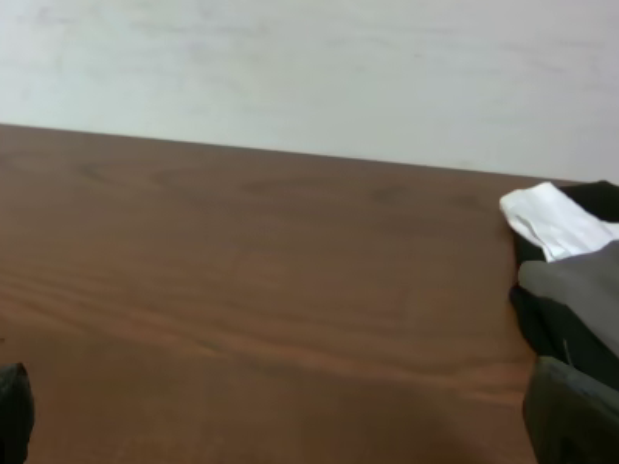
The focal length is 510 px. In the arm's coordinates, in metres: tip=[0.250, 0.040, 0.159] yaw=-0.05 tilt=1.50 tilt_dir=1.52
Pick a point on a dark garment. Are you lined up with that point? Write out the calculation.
Dark garment: pixel (559, 337)
Where the gripper would land, going straight down: below the image
Offset right in the image ≈ 0.179 m
Offset up in the image ≈ 0.174 m
Image right, in the arm's axes = (cos(yaw), sin(yaw)) = (cos(-0.05), sin(-0.05)) = (0.999, -0.050)
Image up, in the arm's axes = (-sin(yaw), cos(yaw)) = (0.050, 0.999)
Move = offset right × image right + offset up × image up = 0.179 × (0.999, -0.050) + 0.174 × (0.050, 0.999) = (0.188, 0.165) m
Goal = tip + move = (0.250, 0.040) + (0.188, 0.165) = (0.438, 0.205) m
Distance to move = √(0.188² + 0.165²) = 0.250 m
Lined up (within 0.02 m)? 0.250 ≥ 0.02, so no
